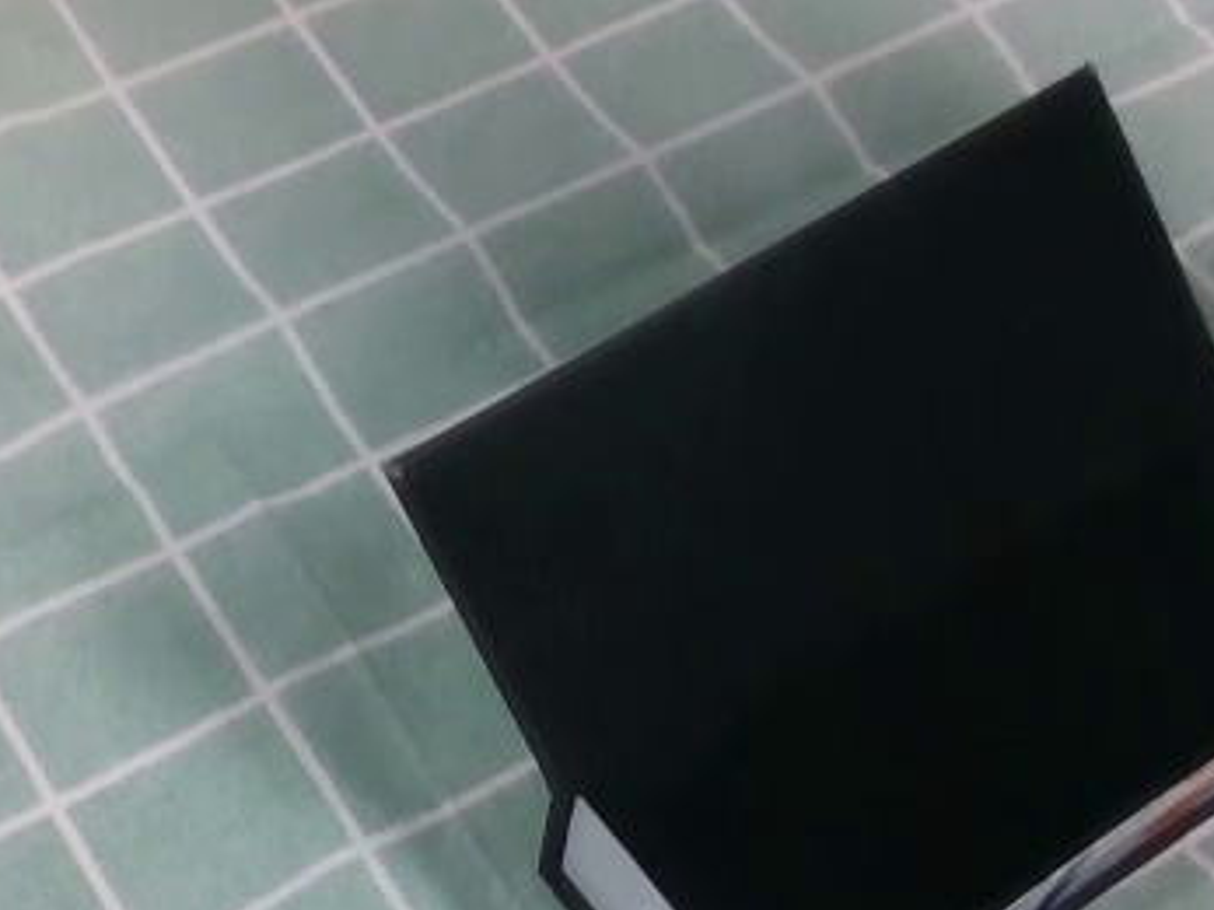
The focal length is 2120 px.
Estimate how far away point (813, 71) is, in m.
0.506
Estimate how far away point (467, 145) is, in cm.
49.0
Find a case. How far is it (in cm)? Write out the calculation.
Location: (925, 624)
Endpoints: (693, 290), (1097, 891)
Apparent size = sqrt((1097 - 693)^2 + (891 - 290)^2) = 724 px
Actual size ≈ 13.5 cm
Depth = focal length * actual size / apparent size = 2120 * 13.5 / 724 = 39.5 cm
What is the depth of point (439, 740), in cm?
42.2
